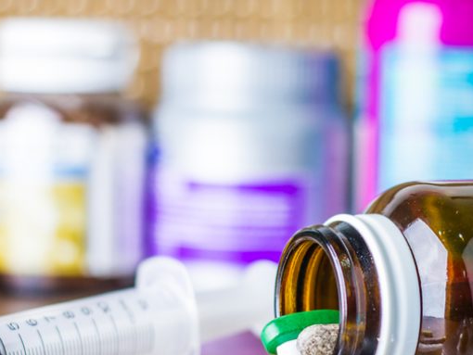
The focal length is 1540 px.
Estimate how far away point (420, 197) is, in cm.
35.2
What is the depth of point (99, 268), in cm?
46.5
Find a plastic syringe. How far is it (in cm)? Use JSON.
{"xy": [77, 336], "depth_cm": 36.6}
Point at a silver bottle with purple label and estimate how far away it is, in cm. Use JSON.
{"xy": [243, 152], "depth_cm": 44.5}
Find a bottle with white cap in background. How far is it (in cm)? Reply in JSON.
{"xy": [60, 157], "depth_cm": 45.4}
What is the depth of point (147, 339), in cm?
37.5
